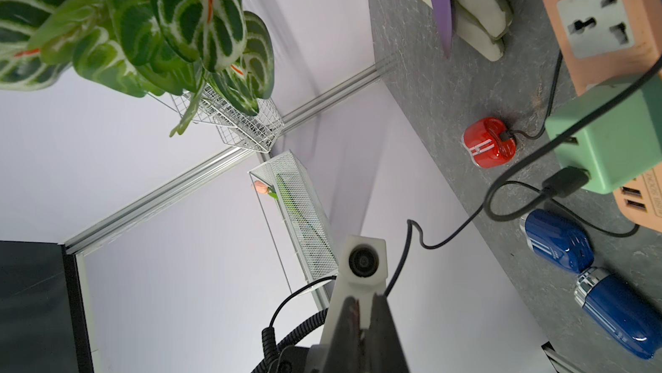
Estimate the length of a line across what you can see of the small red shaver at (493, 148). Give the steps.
Real span ~ 5.4 cm
Edges: (479, 120), (501, 164)
Apparent span = sqrt((501 - 479)**2 + (164 - 120)**2) = 49 px
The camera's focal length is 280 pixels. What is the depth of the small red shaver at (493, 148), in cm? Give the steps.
Depth = focal length * real span / apparent span = 280 * 5.4 / 49 = 30.9 cm
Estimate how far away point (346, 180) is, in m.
0.757
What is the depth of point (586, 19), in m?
0.155
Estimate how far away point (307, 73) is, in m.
0.705
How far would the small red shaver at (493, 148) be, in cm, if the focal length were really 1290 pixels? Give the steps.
Depth = focal length * real span / apparent span = 1290 * 5.4 / 49 = 142.2 cm
